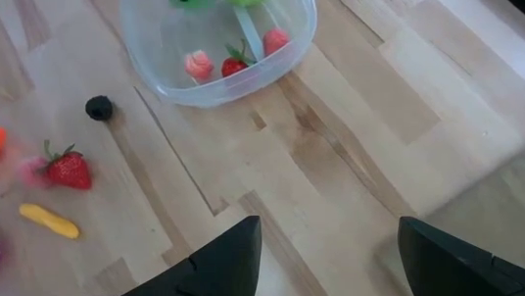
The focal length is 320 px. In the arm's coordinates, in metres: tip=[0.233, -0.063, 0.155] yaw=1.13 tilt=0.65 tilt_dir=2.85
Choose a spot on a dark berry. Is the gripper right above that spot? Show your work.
Dark berry: at (99, 107)
Where the gripper would land: (342, 254)
Offset right in the image ≈ -0.232 m
Offset up in the image ≈ 0.137 m
Image right, in the arm's axes = (cos(yaw), sin(yaw)) = (cos(1.13), sin(1.13)) = (0.427, 0.904)
Image up, in the arm's axes = (-sin(yaw), cos(yaw)) = (-0.904, 0.427)
Move = offset right × image right + offset up × image up = -0.232 × (0.427, 0.904) + 0.137 × (-0.904, 0.427) = (-0.223, -0.151) m
Target = tip + move = (0.233, -0.063) + (-0.223, -0.151) = (0.010, -0.214) m
Length of the move = √((-0.223)² + (-0.151)²) = 0.269 m
Lined up (within 0.02 m)? 0.269 ≥ 0.02, so no
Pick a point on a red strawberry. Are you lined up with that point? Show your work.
Red strawberry: at (275, 37)
Where the gripper would land: (342, 254)
Offset right in the image ≈ -0.058 m
Offset up in the image ≈ 0.201 m
Image right, in the arm's axes = (cos(yaw), sin(yaw)) = (cos(1.13), sin(1.13)) = (0.427, 0.904)
Image up, in the arm's axes = (-sin(yaw), cos(yaw)) = (-0.904, 0.427)
Move = offset right × image right + offset up × image up = -0.058 × (0.427, 0.904) + 0.201 × (-0.904, 0.427) = (-0.206, 0.033) m
Target = tip + move = (0.233, -0.063) + (-0.206, 0.033) = (0.027, -0.030) m
Length of the move = √((-0.206)² + 0.033²) = 0.209 m
Lined up (within 0.02 m)? 0.209 ≥ 0.02, so no
